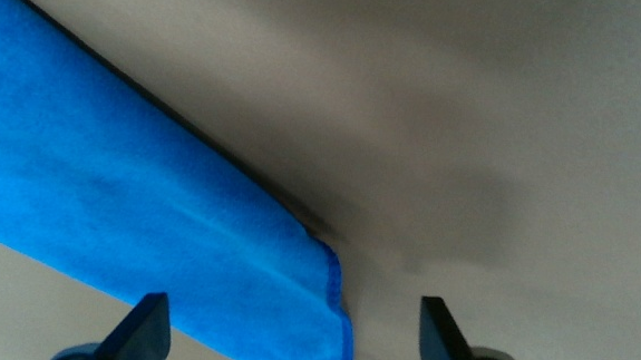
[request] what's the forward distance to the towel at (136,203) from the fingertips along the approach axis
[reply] 1.9 cm
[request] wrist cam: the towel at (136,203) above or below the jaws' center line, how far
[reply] 3.5 cm up
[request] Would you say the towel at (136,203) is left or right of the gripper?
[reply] Left
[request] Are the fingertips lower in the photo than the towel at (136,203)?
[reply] Yes
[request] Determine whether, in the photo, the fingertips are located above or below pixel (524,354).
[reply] Above
